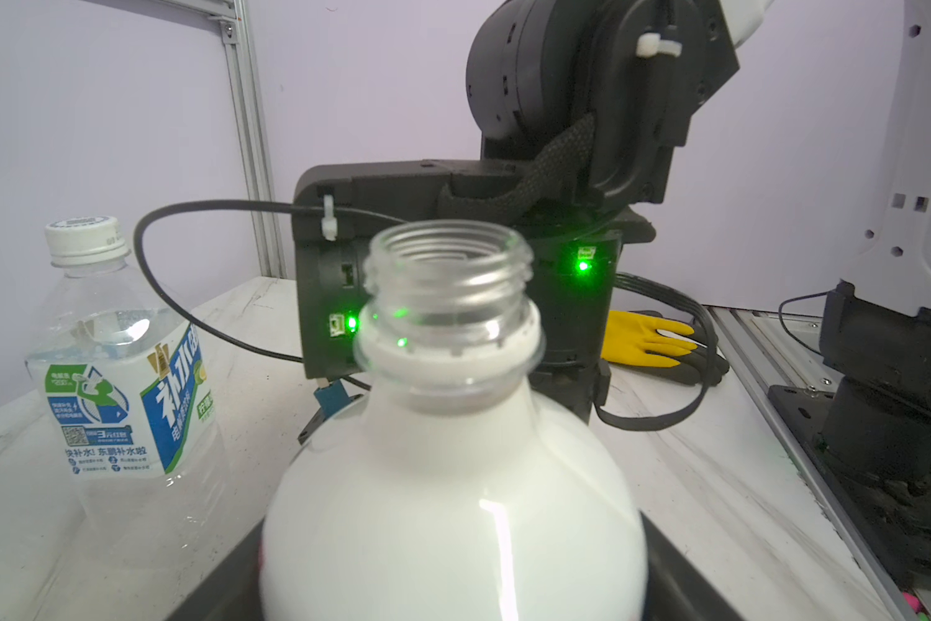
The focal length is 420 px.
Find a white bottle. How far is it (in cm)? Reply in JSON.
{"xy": [117, 369], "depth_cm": 21.1}
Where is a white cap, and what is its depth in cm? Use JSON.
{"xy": [84, 240], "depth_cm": 20.7}
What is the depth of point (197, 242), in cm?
63.4
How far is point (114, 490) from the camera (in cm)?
23.6
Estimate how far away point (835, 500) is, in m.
0.315
